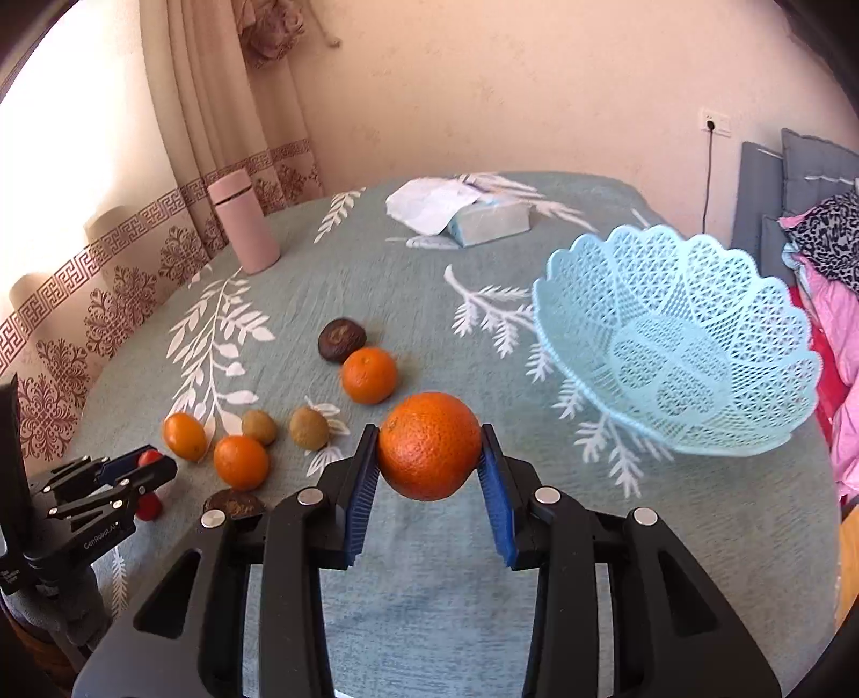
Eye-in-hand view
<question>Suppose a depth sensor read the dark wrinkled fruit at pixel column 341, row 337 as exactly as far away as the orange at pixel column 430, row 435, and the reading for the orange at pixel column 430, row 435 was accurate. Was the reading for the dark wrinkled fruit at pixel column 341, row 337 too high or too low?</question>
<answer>too low</answer>
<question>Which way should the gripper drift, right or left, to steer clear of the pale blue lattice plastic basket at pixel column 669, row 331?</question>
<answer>left</answer>
